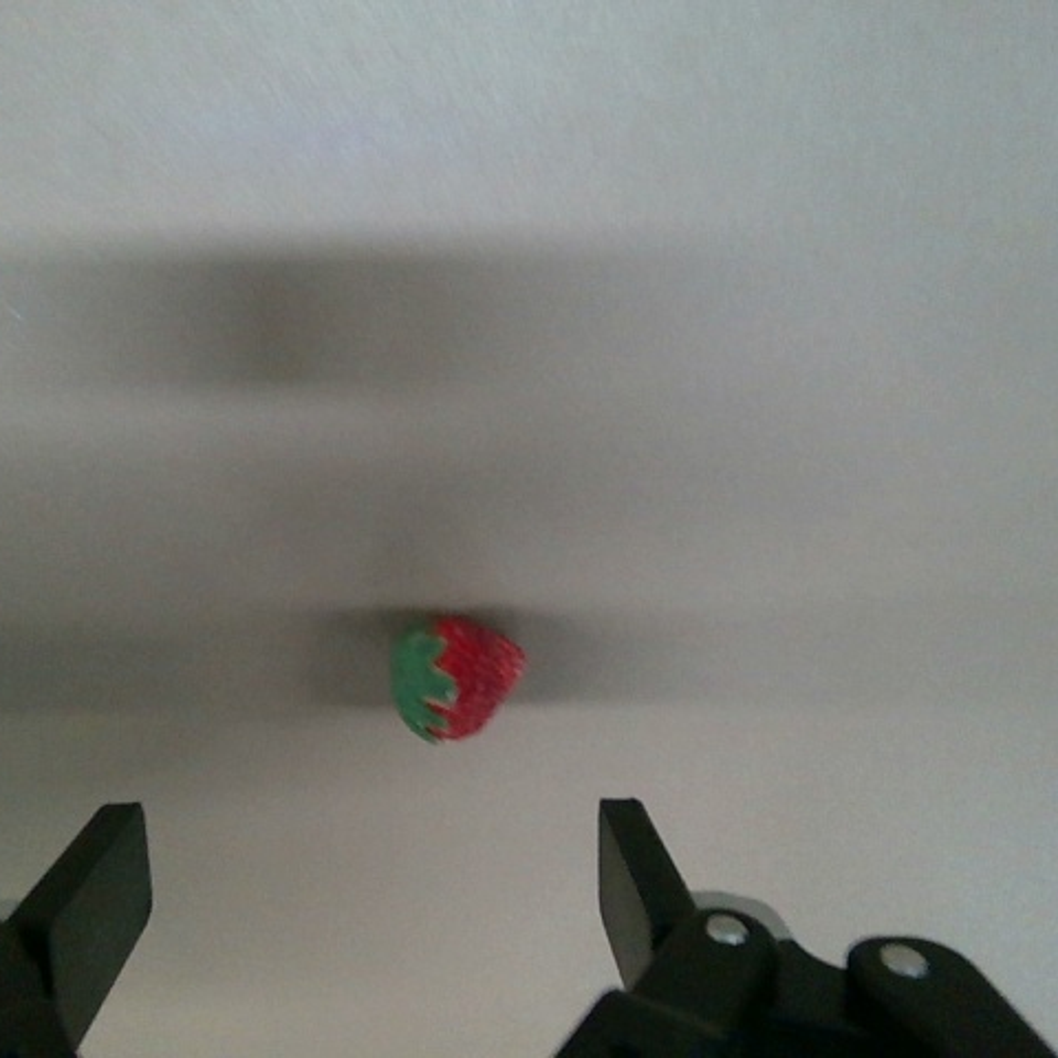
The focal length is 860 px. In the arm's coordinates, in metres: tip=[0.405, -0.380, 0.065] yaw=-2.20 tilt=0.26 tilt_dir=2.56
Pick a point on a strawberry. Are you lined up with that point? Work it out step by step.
Strawberry: at (457, 671)
Spot straight below the gripper: (383, 678)
Error right in the picture ≈ 0.019 m
Error up in the picture ≈ 0.009 m
Picture right, in the arm's axes = (cos(yaw), sin(yaw)) = (cos(-2.20), sin(-2.20)) = (-0.589, -0.808)
Picture up, in the arm's axes = (-sin(yaw), cos(yaw)) = (0.808, -0.589)
Move = error right × picture right + error up × picture up = 0.019 × (-0.589, -0.808) + 0.009 × (0.808, -0.589) = (-0.004, -0.021) m
Goal = tip + move = (0.405, -0.380) + (-0.004, -0.021) = (0.401, -0.401) m
Length of the move = √((-0.004)² + (-0.021)²) = 0.021 m
Lined up (within 0.02 m)? 0.021 ≥ 0.02, so no
